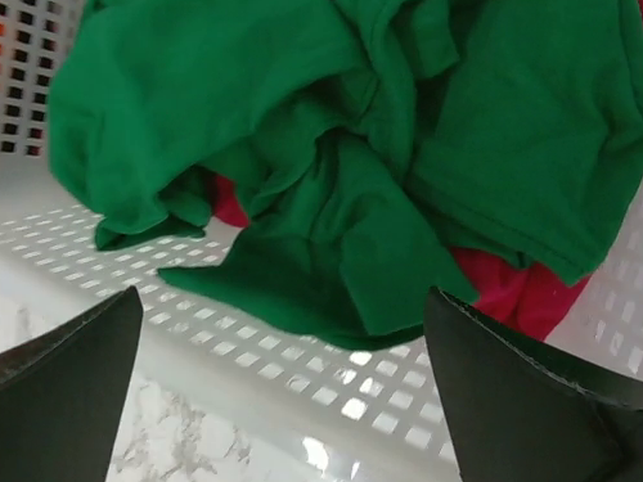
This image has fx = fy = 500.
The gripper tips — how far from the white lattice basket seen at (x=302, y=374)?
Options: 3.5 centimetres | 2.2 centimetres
3.5 centimetres

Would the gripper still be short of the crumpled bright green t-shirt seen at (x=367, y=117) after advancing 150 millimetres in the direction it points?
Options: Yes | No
No

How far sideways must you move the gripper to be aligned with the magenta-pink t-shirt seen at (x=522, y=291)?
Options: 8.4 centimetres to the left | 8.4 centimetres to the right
8.4 centimetres to the right

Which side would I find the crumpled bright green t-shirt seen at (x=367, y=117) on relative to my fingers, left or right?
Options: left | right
right

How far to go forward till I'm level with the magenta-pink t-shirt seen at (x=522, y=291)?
1.6 centimetres

